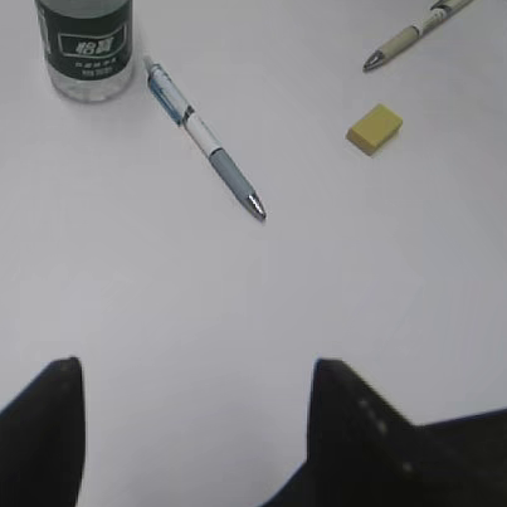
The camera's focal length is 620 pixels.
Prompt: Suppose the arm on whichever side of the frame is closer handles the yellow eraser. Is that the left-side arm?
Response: no

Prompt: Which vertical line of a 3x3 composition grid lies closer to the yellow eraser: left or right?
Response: right

